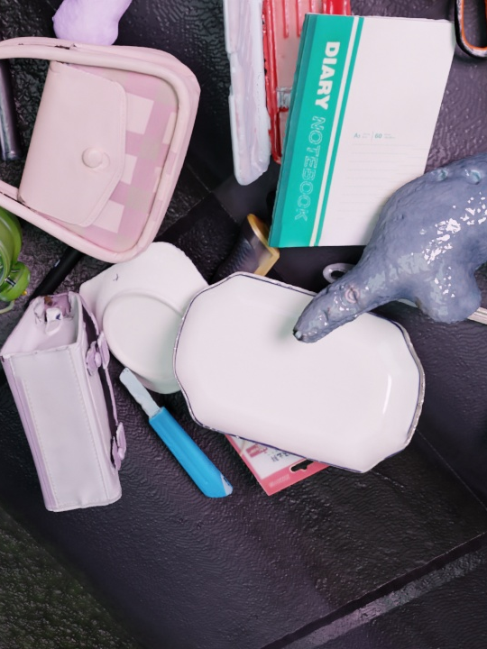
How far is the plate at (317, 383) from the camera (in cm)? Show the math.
Edge pixels: (176, 337), (421, 412)
Actual size across the line of sight ≈ 25.7 cm
Size in the image = √((421 - 176)² + (412 - 337)²) = 256 px
Focal length ≈ 830 px
Depth = focal length × actual size / size in the image = 830 × 25.7 / 256 = 83.3 cm
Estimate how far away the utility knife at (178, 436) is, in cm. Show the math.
Edge pixels: (121, 372), (223, 497)
Actual size across the line of sight ≈ 18.4 cm
Size in the image = √((223 - 121)² + (497 - 372)²) = 161 px
Depth = focal length × actual size / size in the image = 830 × 18.4 / 161 = 94.9 cm
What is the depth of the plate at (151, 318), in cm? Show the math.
Edge pixels: (110, 266), (180, 389)
Actual size across the line of sight ≈ 15.0 cm
Size in the image = √((180 - 110)² + (389 - 266)²) = 142 px
Depth = focal length × actual size / size in the image = 830 × 15.0 / 142 = 87.7 cm
